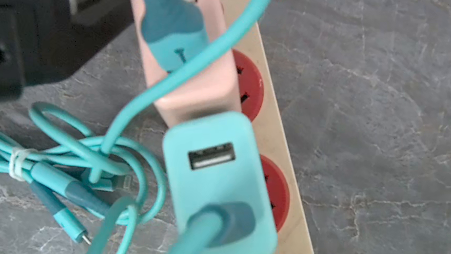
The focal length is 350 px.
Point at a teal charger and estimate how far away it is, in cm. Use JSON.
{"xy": [211, 150], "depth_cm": 10.2}
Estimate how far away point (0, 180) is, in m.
0.174
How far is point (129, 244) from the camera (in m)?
0.161
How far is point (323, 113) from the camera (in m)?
0.190
